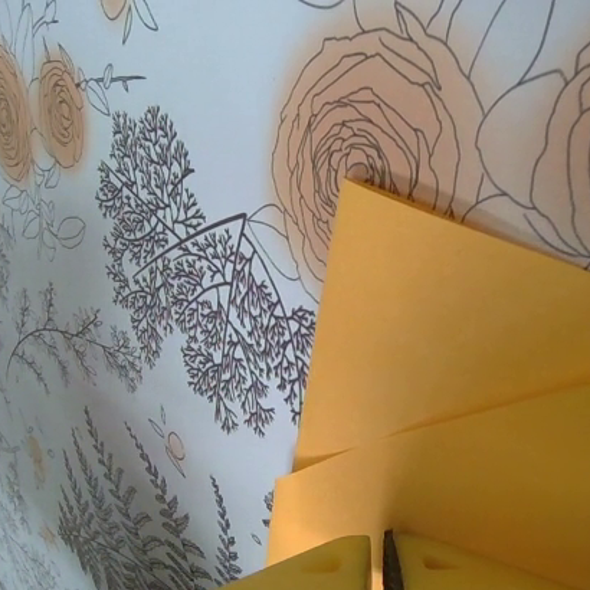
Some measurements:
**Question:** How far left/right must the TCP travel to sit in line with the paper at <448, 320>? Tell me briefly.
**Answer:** 0.8cm right to line up with the paper at <448, 320>.

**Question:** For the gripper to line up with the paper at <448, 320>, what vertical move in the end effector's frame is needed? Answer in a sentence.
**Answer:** It's 4.3cm up.

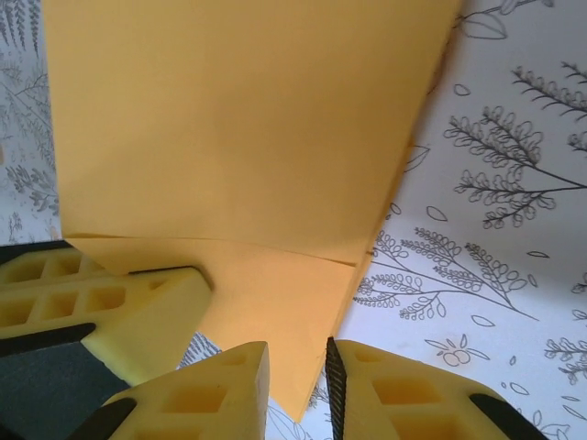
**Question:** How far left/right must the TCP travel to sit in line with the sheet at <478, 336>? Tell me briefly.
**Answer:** 5.8cm right to line up with the sheet at <478, 336>.

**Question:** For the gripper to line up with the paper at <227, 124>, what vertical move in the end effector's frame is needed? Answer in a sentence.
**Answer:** It's 5.3cm up.

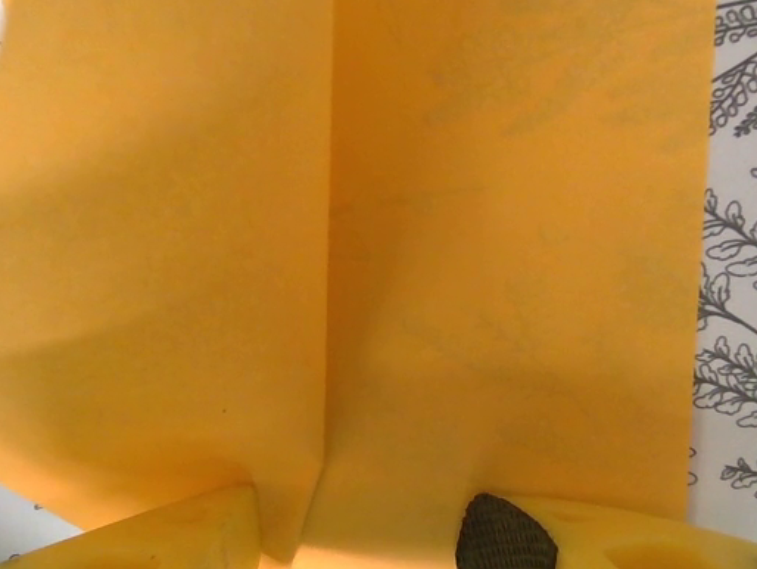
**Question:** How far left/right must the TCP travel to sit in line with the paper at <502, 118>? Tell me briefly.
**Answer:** 1.5cm right to line up with the paper at <502, 118>.

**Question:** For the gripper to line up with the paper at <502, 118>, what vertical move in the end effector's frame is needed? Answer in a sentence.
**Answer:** It's 6.0cm up.

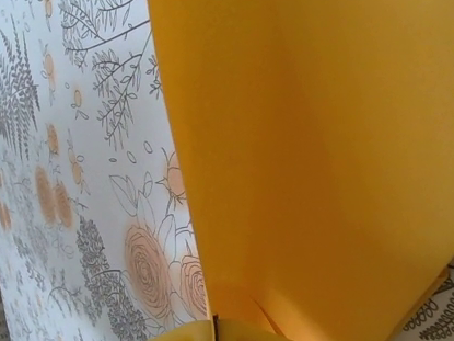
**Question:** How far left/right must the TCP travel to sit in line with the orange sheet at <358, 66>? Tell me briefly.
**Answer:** 2.6cm right to line up with the orange sheet.

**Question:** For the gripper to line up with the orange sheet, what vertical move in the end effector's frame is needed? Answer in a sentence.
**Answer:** It's 5.7cm up.

